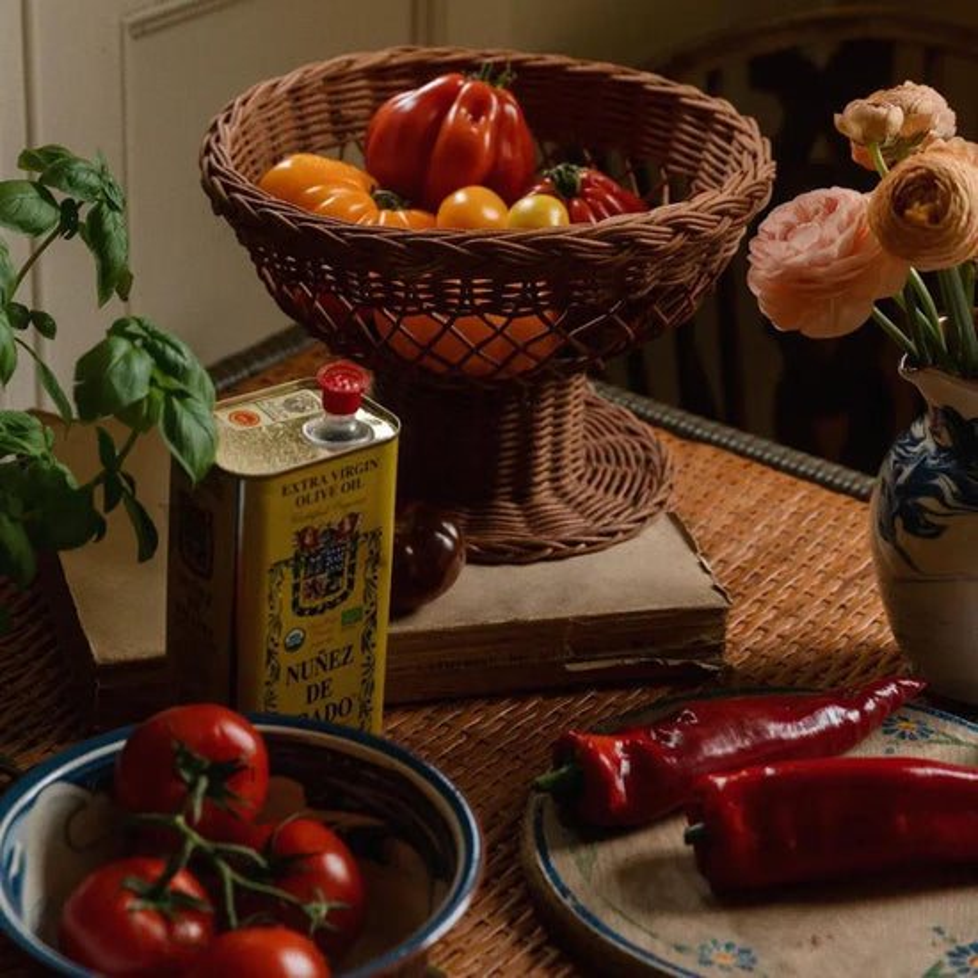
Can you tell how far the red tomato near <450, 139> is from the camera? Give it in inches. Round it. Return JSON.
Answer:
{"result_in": 60}
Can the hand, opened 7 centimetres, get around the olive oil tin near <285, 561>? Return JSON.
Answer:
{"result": false}
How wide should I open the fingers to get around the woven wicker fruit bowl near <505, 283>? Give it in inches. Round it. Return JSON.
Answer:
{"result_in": 11}
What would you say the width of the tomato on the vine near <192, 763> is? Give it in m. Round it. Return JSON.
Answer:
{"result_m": 0.06}
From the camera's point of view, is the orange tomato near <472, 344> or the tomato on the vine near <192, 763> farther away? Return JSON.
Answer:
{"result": "orange tomato"}
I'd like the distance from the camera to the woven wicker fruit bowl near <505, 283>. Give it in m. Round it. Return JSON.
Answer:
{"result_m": 1.38}
